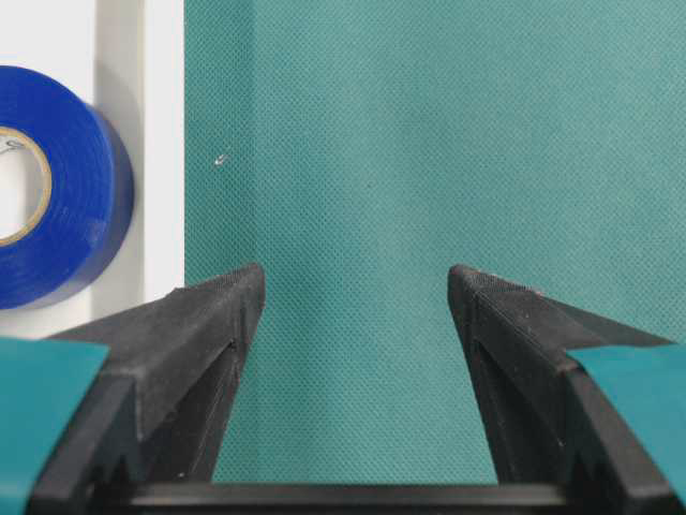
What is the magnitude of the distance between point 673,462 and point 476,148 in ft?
0.547

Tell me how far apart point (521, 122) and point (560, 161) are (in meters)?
0.017

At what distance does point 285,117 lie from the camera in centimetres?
22.5

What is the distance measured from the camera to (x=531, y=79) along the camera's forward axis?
221 millimetres

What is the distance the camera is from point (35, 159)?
22.6 centimetres

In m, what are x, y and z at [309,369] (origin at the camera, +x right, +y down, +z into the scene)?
(-0.007, 0.037, 0.216)

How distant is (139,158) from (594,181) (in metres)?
0.147

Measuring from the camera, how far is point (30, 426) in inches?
2.54

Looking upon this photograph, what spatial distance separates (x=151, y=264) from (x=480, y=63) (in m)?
0.124

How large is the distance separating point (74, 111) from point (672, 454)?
0.629ft

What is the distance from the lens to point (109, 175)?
20.5 centimetres

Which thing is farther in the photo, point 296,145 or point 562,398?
point 296,145

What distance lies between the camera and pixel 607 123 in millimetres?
219

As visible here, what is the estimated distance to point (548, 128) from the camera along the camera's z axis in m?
0.220

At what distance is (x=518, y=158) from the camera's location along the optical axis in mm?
219

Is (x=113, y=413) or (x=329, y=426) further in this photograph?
(x=329, y=426)

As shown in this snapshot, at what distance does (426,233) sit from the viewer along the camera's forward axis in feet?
0.717

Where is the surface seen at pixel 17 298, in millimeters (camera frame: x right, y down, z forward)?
(-94, 14, 203)

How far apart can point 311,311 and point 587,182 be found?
0.097m

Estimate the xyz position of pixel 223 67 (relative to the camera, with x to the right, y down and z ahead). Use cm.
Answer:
(-3.6, -6.2, 22.7)

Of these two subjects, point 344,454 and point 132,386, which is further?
point 344,454
